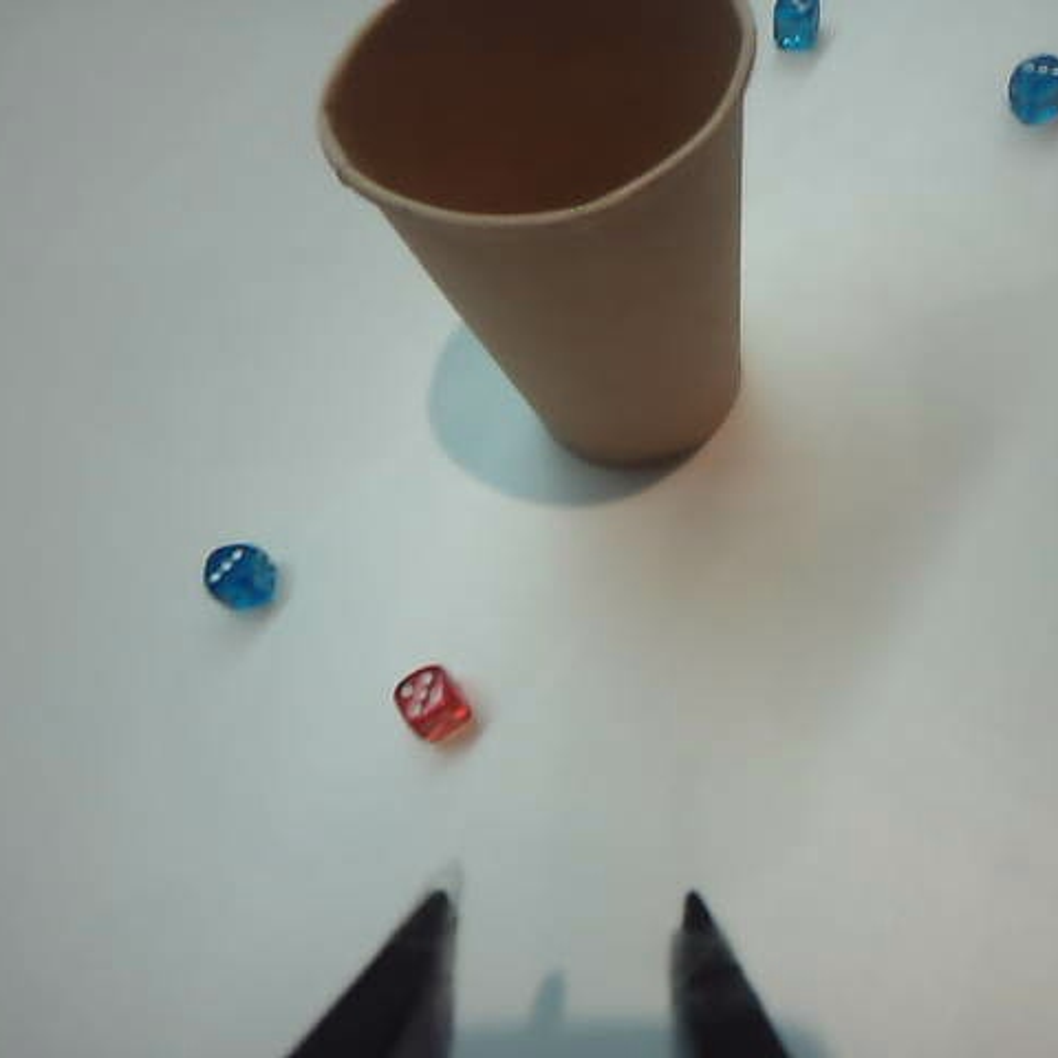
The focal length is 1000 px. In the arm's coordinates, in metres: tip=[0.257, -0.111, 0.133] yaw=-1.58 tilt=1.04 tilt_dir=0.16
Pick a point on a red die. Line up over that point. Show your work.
Red die: pixel (430, 706)
Going straight down, the gripper lands at: (757, 1016)
Offset right in the picture ≈ -0.065 m
Offset up in the picture ≈ 0.056 m
Picture right, in the arm's axes = (cos(yaw), sin(yaw)) = (cos(-1.58), sin(-1.58)) = (-0.009, -1.000)
Picture up, in the arm's axes = (-sin(yaw), cos(yaw)) = (1.000, -0.009)
Move = offset right × picture right + offset up × picture up = -0.065 × (-0.009, -1.000) + 0.056 × (1.000, -0.009) = (0.057, 0.064) m
Target = tip + move = (0.257, -0.111) + (0.057, 0.064) = (0.314, -0.047) m
Distance to move = √(0.057² + 0.064²) = 0.086 m
Lined up before the move (within 0.02 m)? 0.086 ≥ 0.02, so no
